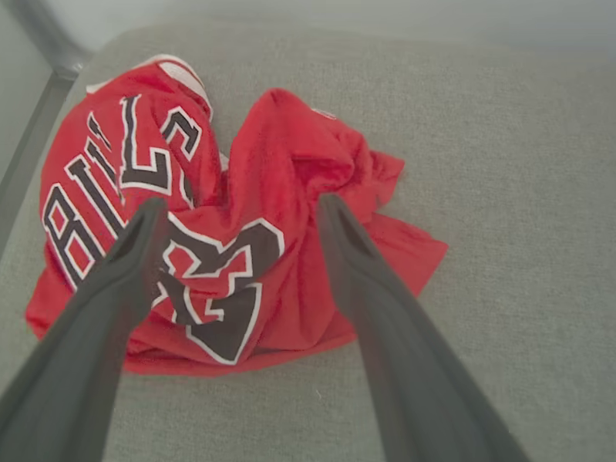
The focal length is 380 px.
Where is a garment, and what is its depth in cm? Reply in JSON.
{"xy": [243, 316], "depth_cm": 19.6}
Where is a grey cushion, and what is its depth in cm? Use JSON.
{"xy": [579, 181], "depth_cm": 26.3}
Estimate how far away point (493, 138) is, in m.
0.283
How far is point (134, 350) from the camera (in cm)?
20.1
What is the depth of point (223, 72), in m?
0.331
